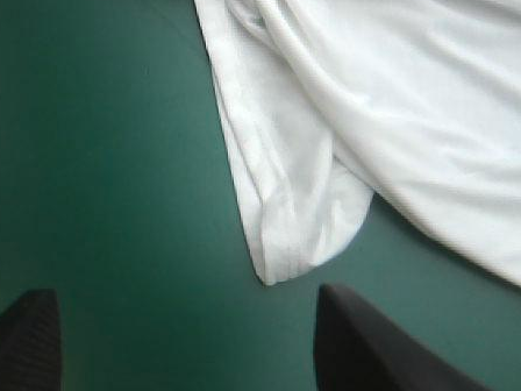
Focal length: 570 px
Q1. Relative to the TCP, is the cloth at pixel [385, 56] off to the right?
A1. Yes

